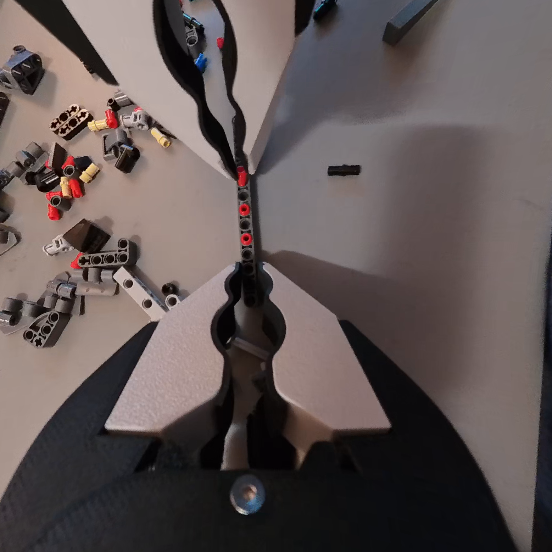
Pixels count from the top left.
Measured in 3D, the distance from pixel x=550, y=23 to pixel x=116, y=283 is 26.4 cm.
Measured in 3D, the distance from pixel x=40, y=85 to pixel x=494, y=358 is 30.8 cm.
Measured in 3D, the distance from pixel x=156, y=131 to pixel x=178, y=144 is 1.4 cm.
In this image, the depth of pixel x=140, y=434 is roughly 5.8 cm.
